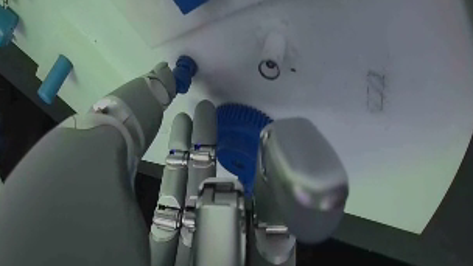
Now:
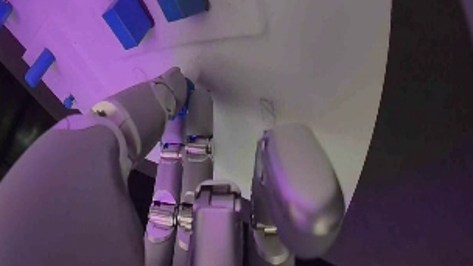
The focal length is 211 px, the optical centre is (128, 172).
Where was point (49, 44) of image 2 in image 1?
[63, 49]
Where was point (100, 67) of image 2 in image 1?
[131, 66]
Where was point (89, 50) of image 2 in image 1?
[116, 46]
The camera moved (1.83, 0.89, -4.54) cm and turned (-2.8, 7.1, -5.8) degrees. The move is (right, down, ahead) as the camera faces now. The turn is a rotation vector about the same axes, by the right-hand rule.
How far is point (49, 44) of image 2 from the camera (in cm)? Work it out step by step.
Match in image 1: (63, 49)
Lens distortion: too large to triangulate
Estimated depth ≈ 22.0 cm
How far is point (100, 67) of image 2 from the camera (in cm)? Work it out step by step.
Match in image 1: (131, 66)
Lens distortion: too large to triangulate
Estimated depth ≈ 19.9 cm
